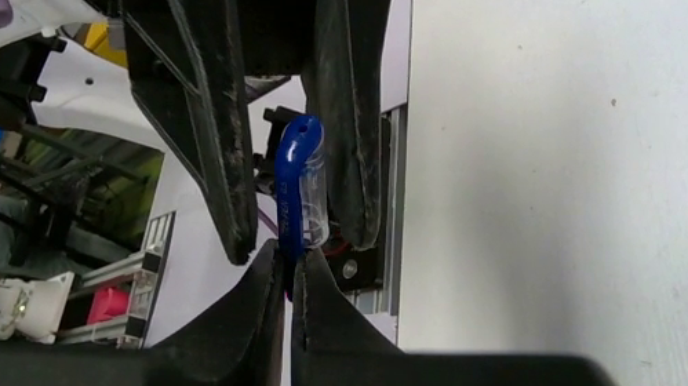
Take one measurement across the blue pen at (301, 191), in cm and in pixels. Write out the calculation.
True size ≈ 1.2 cm
Opposite edges: (276, 193), (325, 190)
Size in the image = √((325 − 276)² + (193 − 190)²) = 49 px
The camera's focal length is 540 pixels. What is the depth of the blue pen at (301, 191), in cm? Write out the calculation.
Distance from the camera = focal length × true size / size in the image = 540 × 1.2 / 49 = 13.2 cm
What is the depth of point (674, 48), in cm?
40.6
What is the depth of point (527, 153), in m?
0.466
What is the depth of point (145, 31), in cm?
14.9
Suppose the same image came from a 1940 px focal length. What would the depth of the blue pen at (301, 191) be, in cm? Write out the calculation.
Distance from the camera = focal length × true size / size in the image = 1940 × 1.2 / 49 = 47.5 cm
